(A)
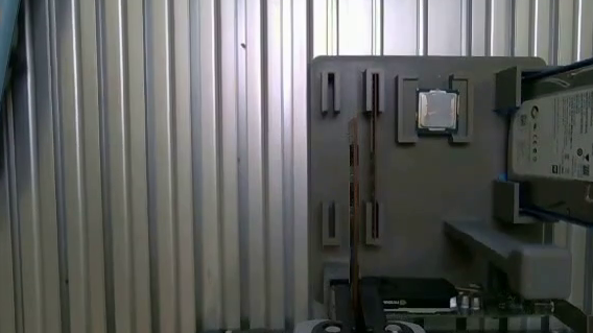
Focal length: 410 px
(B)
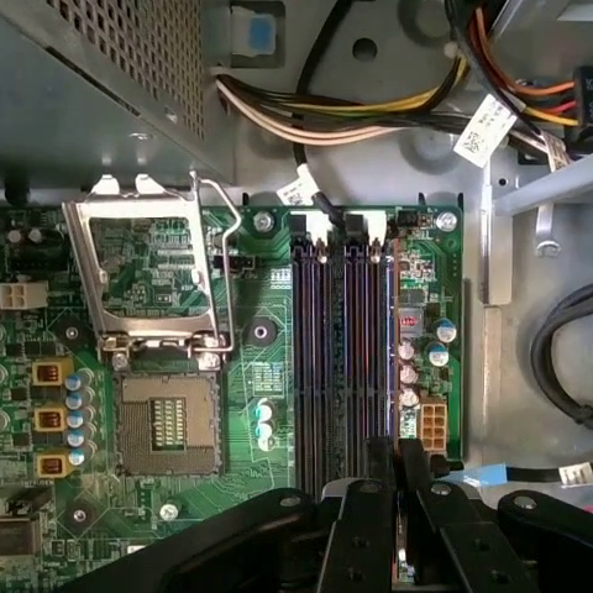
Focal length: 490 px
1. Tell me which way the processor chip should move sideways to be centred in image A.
left
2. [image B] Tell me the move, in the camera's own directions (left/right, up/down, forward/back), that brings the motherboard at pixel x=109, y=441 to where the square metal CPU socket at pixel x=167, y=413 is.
right 0.9 in, then up 0.5 in, then back 0.0 in
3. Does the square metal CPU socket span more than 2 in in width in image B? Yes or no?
no
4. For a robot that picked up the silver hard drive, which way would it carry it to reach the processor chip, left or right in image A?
left
